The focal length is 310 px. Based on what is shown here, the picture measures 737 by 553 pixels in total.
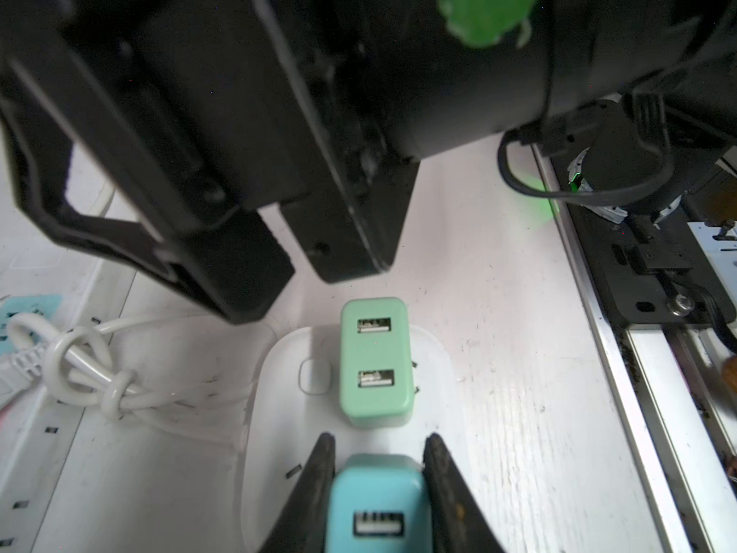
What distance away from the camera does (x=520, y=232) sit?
0.223 m

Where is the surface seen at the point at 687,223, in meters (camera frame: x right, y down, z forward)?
(0.221, -0.034, 0.207)

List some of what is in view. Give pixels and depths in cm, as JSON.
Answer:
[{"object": "teal USB plug", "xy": [377, 498], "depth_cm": 8.3}, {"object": "white socket block", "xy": [439, 383], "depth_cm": 15.1}, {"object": "mint charger", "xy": [375, 362], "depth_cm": 11.1}]

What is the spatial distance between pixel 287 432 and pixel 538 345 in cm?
14.8

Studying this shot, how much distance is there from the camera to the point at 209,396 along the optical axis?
7.21 inches

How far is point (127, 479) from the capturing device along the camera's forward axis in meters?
0.167

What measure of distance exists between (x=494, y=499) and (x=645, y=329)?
13.3cm

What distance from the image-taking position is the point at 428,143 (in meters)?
0.067

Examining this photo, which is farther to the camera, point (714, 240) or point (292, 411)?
point (714, 240)

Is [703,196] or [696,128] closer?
[696,128]

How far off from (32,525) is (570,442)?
0.268 meters

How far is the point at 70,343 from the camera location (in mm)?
152

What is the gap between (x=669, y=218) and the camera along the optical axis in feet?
0.681

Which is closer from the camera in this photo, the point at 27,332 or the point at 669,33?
the point at 669,33

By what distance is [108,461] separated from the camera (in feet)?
0.562

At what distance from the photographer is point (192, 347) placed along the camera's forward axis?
19.7cm

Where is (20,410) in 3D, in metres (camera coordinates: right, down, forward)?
(-0.168, 0.061, 0.157)

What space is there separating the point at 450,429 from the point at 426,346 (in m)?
0.037
